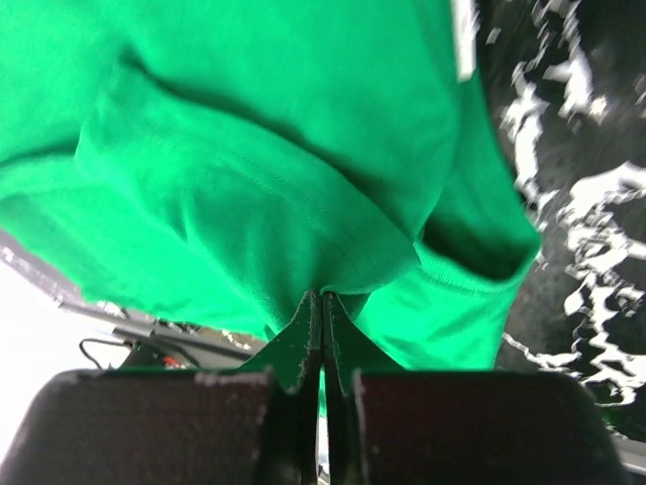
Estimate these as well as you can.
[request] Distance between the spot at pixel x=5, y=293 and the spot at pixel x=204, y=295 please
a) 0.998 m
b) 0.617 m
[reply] b
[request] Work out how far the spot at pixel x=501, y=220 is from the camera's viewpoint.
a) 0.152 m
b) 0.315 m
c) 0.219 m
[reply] a
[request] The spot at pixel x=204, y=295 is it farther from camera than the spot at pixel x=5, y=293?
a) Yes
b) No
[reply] b
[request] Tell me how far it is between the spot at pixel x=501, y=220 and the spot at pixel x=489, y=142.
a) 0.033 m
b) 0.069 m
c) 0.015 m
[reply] a
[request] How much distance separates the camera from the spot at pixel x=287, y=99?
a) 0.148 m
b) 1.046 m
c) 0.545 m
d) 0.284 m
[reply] a
